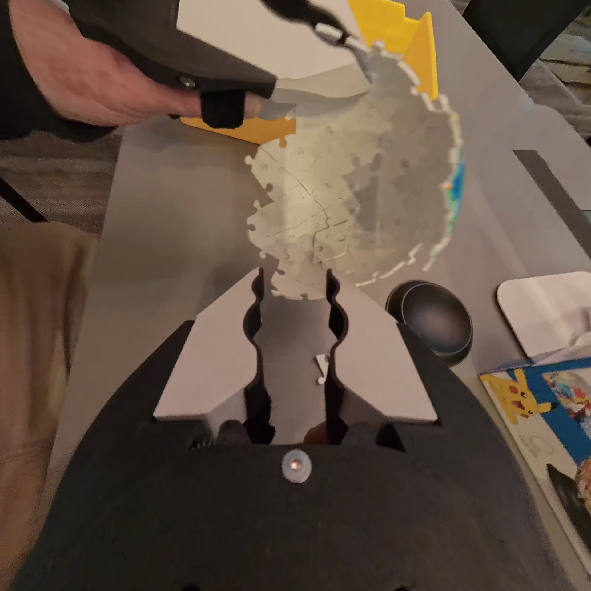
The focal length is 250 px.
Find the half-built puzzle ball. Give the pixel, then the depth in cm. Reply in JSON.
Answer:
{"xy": [335, 198], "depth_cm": 17.9}

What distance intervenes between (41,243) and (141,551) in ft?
0.990

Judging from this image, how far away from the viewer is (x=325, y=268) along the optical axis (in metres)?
0.180

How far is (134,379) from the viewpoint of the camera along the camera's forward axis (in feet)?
0.233

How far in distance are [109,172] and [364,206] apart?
1.392 meters

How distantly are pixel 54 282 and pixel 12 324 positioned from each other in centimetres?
4.4

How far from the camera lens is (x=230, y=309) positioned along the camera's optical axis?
100mm

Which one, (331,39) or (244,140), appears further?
(244,140)

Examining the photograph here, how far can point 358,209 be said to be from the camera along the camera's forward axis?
0.173 meters

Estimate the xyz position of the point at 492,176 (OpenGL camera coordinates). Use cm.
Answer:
(29.0, 17.5, -36.6)

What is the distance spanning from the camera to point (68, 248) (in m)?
0.240

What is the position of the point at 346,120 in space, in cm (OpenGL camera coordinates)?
(3.2, 10.9, -15.4)

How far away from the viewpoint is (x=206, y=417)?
62mm

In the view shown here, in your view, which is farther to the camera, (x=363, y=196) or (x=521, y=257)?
(x=521, y=257)

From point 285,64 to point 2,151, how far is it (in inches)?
66.01

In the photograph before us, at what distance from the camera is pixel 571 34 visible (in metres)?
2.753

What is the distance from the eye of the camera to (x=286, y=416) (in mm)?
193

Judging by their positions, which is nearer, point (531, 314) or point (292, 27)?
point (292, 27)
